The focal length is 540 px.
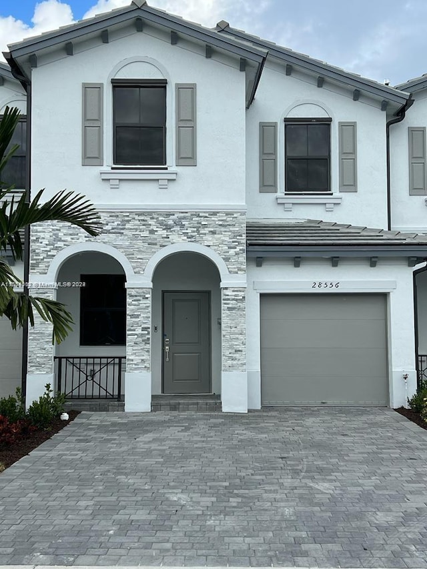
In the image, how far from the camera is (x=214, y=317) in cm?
1266

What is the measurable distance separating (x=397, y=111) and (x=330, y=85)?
175 cm

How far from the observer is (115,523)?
5.50 m

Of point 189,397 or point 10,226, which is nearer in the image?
point 10,226

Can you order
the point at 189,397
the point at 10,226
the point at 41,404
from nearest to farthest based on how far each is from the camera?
the point at 10,226 → the point at 41,404 → the point at 189,397

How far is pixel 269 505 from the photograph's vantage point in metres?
5.99

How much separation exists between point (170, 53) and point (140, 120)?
153 cm

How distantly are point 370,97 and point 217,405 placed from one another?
815 cm

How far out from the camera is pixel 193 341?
12.6 metres

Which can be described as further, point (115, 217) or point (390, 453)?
point (115, 217)

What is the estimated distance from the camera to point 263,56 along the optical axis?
10922mm

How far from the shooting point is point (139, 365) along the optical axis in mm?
11016

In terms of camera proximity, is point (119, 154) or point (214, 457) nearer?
point (214, 457)

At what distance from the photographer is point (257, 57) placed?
11.0 meters

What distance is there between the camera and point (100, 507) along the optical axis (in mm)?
5926

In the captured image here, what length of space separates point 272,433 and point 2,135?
6.41 meters

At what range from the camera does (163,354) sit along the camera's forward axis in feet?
41.0

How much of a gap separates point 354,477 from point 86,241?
276 inches

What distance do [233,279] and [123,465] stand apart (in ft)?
15.7

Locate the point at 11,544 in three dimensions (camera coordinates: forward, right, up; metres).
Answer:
(4.99, -1.87, -2.41)

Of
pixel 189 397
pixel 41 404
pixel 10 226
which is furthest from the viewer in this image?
pixel 189 397

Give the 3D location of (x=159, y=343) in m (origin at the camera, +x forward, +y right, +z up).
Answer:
(12.53, -1.25, -1.38)

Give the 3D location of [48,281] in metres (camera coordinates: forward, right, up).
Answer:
(11.09, -3.40, 0.05)
